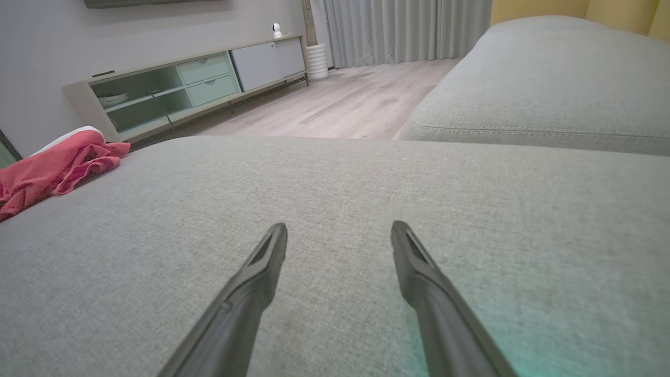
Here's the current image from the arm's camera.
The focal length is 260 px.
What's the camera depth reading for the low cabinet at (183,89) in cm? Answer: about 179.8 centimeters
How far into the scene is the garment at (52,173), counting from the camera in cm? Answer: about 30.4 centimeters
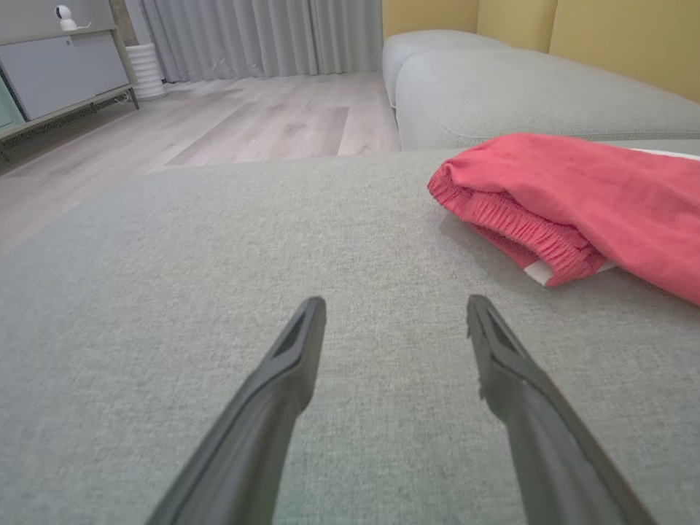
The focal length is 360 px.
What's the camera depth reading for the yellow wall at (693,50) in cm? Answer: about 66.8 centimeters
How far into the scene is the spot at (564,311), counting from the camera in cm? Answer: about 16.7 centimeters
